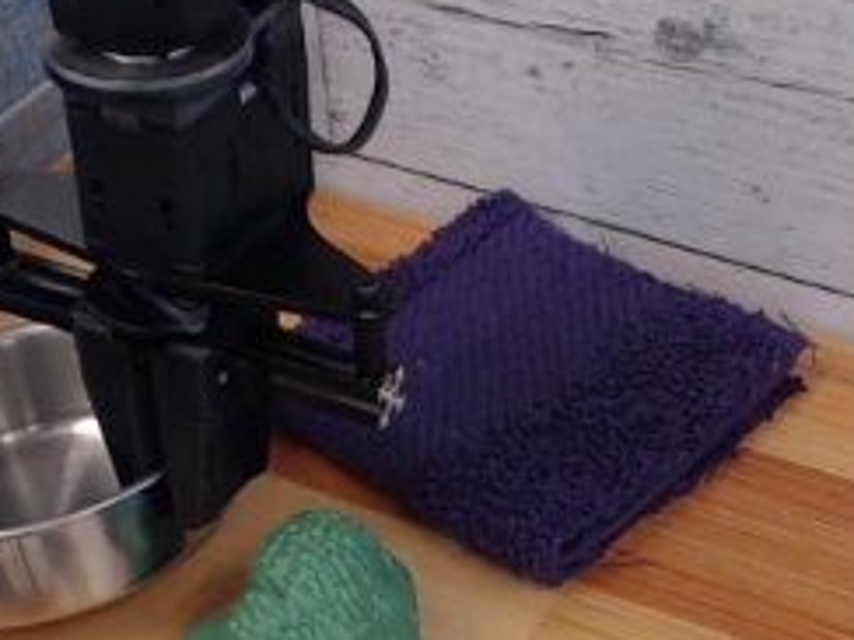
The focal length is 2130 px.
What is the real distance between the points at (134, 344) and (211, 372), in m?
0.023
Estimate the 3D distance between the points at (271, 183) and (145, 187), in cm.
3.2
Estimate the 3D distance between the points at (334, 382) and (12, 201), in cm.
8.0
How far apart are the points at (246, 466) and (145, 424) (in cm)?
2.5
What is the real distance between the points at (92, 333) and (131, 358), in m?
0.010
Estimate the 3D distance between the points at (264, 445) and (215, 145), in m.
0.081
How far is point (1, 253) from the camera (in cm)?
45.6
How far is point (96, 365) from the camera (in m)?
0.445
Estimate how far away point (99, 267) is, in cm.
44.5
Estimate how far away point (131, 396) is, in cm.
45.0
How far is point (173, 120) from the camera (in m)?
0.399
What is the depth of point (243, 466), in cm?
47.0
